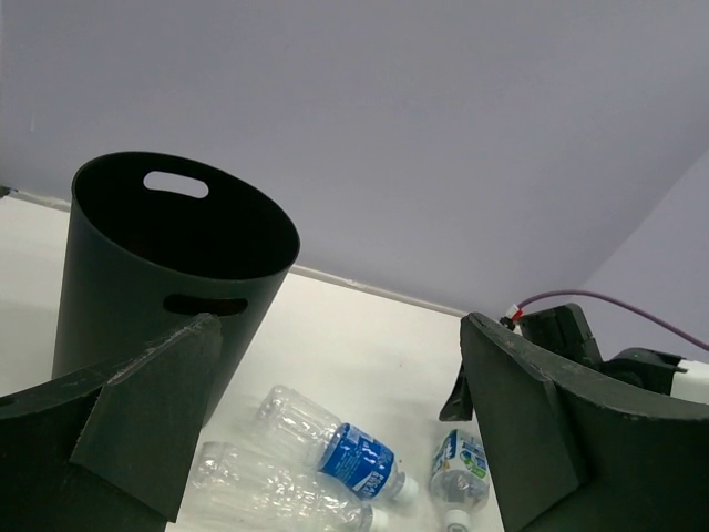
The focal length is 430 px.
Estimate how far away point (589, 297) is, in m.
1.03
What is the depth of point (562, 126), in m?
0.79
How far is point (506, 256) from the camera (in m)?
0.95
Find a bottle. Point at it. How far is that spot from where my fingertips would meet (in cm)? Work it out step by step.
Where the fingertips would meet: at (340, 319), depth ~ 14.9 cm
Bottle: at (296, 429), depth ~ 51.5 cm
Forward = object depth - fingertip depth = 51.5 - 14.9 = 36.6 cm
Right of the fingertips ~ -6.7 cm
Down from the fingertips ~ 17.1 cm
Straight-line distance = sqrt(forward**2 + right**2 + down**2) = sqrt(36.6**2 + (-6.7)**2 + 17.1**2) = 40.9 cm
